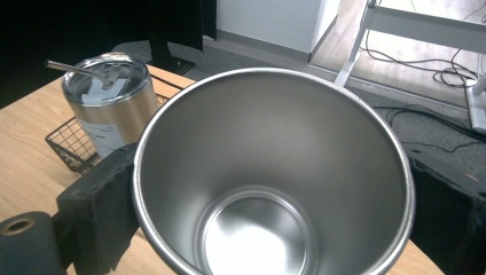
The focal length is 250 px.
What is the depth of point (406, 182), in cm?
7.3
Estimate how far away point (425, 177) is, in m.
0.071
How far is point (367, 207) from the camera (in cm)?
8.5
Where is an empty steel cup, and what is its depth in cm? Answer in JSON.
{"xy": [269, 172], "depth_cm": 12.1}
